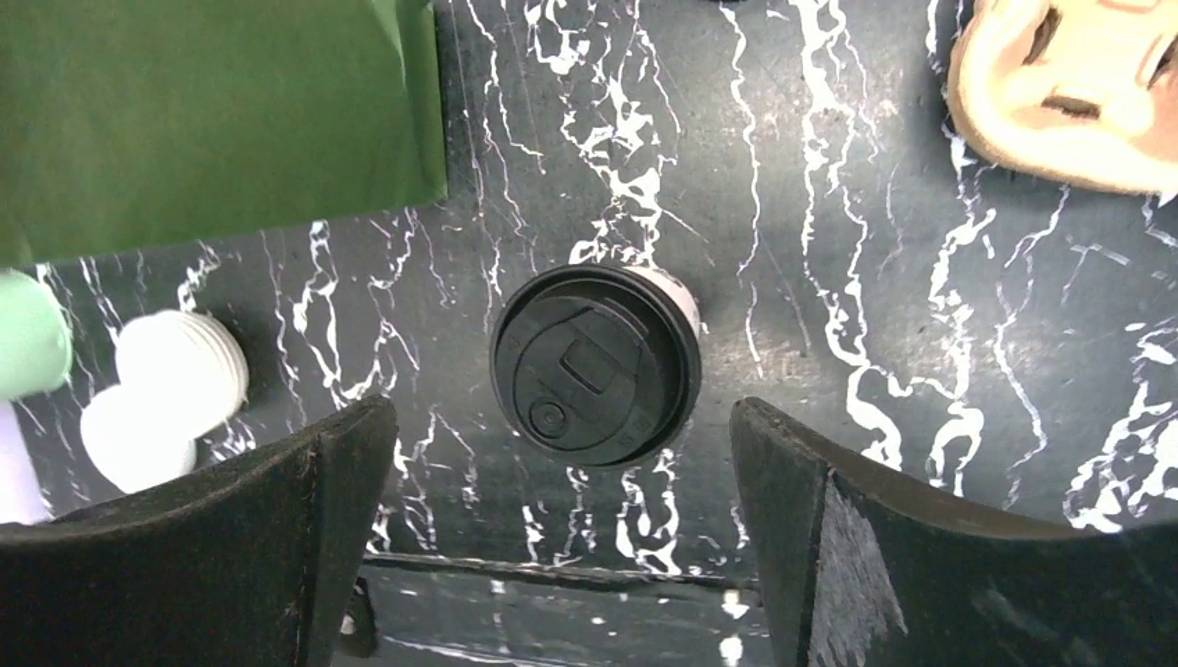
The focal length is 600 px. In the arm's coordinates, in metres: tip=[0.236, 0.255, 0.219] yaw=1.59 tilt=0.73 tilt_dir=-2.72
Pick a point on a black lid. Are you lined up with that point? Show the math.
Black lid: at (595, 346)
Where the gripper would land, going straight down: (640, 343)
Gap right in the picture ~ -0.017 m
Gap up in the picture ~ -0.003 m
Picture right, in the arm's axes = (cos(yaw), sin(yaw)) = (cos(1.59), sin(1.59)) = (-0.019, 1.000)
Picture up, in the arm's axes = (-sin(yaw), cos(yaw)) = (-1.000, -0.019)
Move = gap right * picture right + gap up * picture up = -0.017 * (-0.019, 1.000) + (-0.003) * (-1.000, -0.019) = (0.003, -0.017) m
Goal = tip + move = (0.236, 0.255) + (0.003, -0.017) = (0.239, 0.238) m
Distance to move = sqrt(0.003**2 + (-0.017)**2) = 0.017 m
Lined up (within 0.02 m)? 0.017 < 0.02, so yes
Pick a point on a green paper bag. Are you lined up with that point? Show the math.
Green paper bag: at (210, 118)
Where the gripper would land, going straight down: (640, 343)
Gap right in the picture ~ -0.138 m
Gap up in the picture ~ 0.081 m
Picture right, in the arm's axes = (cos(yaw), sin(yaw)) = (cos(1.59), sin(1.59)) = (-0.019, 1.000)
Picture up, in the arm's axes = (-sin(yaw), cos(yaw)) = (-1.000, -0.019)
Move = gap right * picture right + gap up * picture up = -0.138 * (-0.019, 1.000) + 0.081 * (-1.000, -0.019) = (-0.078, -0.140) m
Goal = tip + move = (0.236, 0.255) + (-0.078, -0.140) = (0.158, 0.115) m
Distance to move = sqrt((-0.078)**2 + (-0.140)**2) = 0.160 m
Lined up (within 0.02 m)? 0.160 >= 0.02, so no
